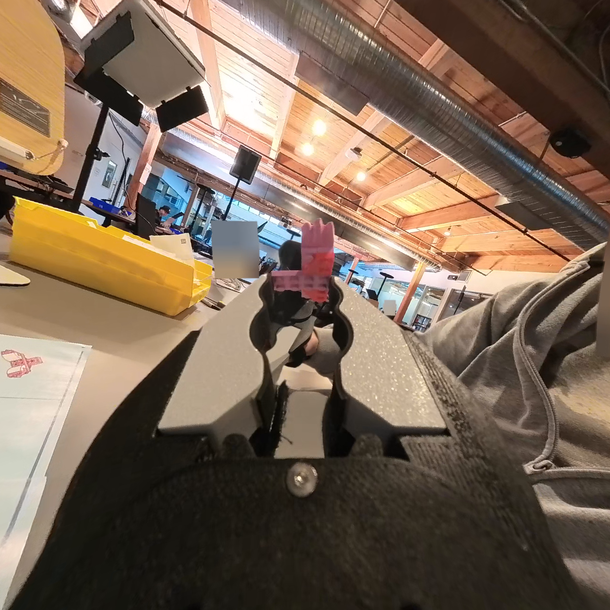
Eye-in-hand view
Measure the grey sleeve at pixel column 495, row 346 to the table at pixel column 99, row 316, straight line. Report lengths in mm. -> About 534 millimetres apart.
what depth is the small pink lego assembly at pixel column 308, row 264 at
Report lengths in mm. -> Depth: 130 millimetres.
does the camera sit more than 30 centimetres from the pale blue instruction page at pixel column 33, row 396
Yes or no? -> no
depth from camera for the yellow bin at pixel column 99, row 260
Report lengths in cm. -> Estimated at 43.4 centimetres.
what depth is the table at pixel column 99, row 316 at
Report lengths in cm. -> Maybe 35.4 centimetres.
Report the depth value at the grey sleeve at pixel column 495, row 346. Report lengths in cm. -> It's about 33.3 centimetres away.
